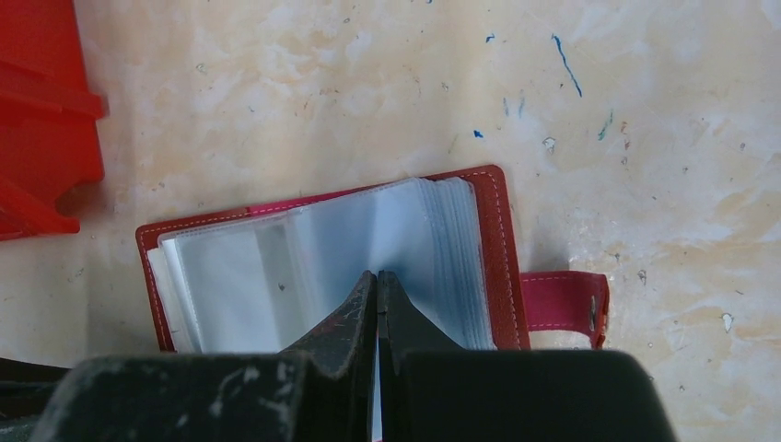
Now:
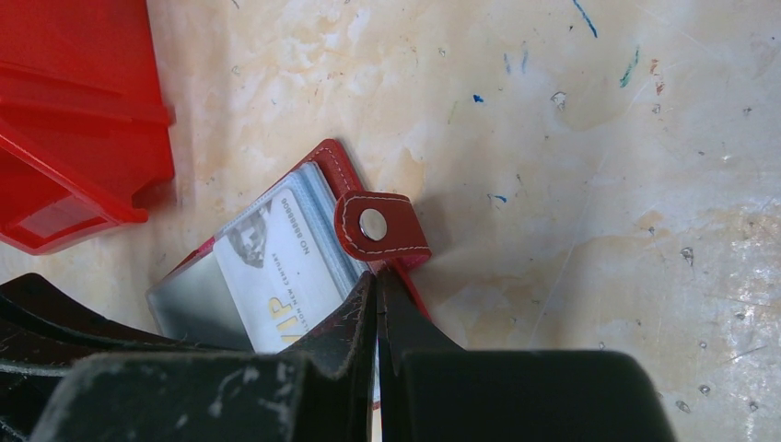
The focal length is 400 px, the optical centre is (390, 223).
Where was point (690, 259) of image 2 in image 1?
[644, 279]
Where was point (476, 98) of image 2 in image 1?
[476, 133]
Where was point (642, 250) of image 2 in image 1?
[609, 271]
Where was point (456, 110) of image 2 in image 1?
[456, 142]
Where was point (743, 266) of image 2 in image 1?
[679, 285]
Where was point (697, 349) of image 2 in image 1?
[646, 348]
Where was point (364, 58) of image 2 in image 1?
[363, 80]
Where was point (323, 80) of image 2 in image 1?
[315, 95]
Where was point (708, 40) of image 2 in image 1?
[661, 112]
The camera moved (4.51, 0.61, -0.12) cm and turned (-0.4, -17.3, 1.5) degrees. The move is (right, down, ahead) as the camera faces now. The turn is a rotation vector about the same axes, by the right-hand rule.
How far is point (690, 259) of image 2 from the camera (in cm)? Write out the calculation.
In image 1: (644, 279)
Lens distortion: small
With the camera's turn undone = (644, 279) rotated by (0.4, 17.3, -1.5) degrees = (863, 282)
Disparity in x = 863 - 690 = 173 px
Pixels from centre = 863 - 390 = 473 px
Depth = (focal length · move right - pixels from centre · move ahead) / disparity = (400 · 4.51 - 473 · (-0.12)) / 173 = (1804 - (-56.76)) / 173 = 1860.76 / 173 = 10.8 cm
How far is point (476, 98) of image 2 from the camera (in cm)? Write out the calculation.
In image 1: (476, 133)
Lens distortion: small
With the camera's turn undone = (476, 133) rotated by (0.4, 17.3, -1.5) degrees = (613, 115)
Disparity in x = 613 - 476 = 137 px
Pixels from centre = 613 - 390 = 223 px
Depth = (focal length · move right - pixels from centre · move ahead) / disparity = (400 · 4.51 - 223 · (-0.12)) / 137 = (1804 - (-26.76)) / 137 = 1830.76 / 137 = 13.4 cm
